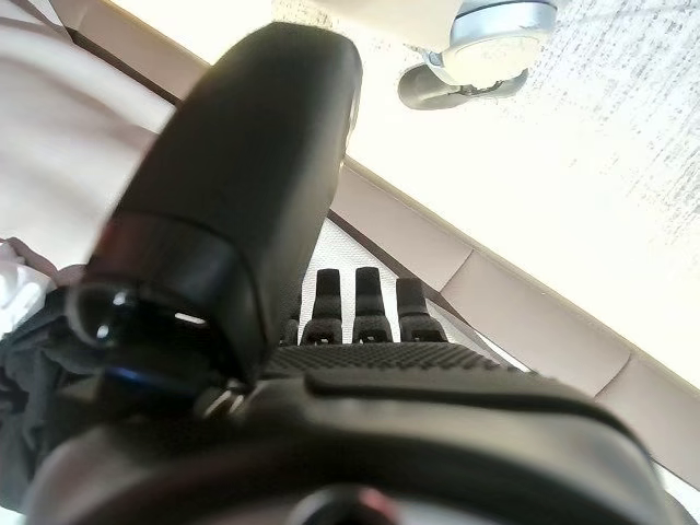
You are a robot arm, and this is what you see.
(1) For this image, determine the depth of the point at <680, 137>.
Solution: 51 cm
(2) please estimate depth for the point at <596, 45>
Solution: 51 cm
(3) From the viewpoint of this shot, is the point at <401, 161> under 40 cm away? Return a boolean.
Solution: False
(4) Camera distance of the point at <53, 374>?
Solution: 34 cm
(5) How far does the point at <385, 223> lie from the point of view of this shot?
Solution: 48 cm
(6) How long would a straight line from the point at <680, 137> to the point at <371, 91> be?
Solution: 51 cm
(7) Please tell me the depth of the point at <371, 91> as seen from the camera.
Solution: 67 cm
